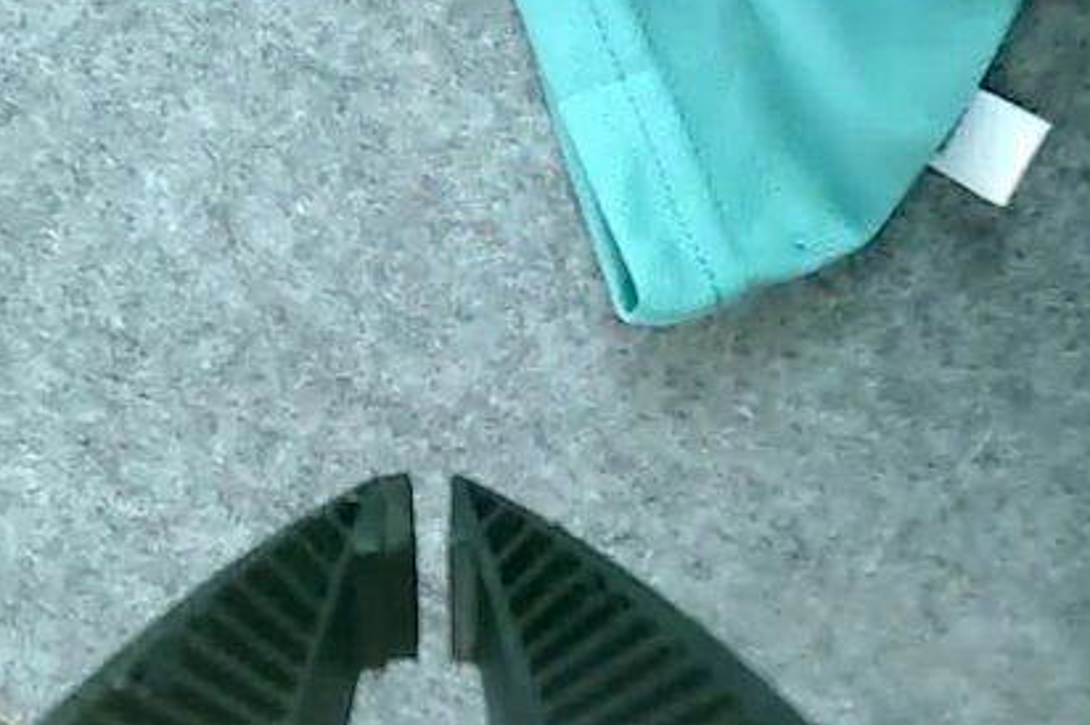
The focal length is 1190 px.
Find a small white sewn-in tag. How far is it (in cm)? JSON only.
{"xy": [988, 157], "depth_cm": 17.8}
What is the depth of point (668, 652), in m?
0.101
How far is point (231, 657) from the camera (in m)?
0.101
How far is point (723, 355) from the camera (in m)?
0.204
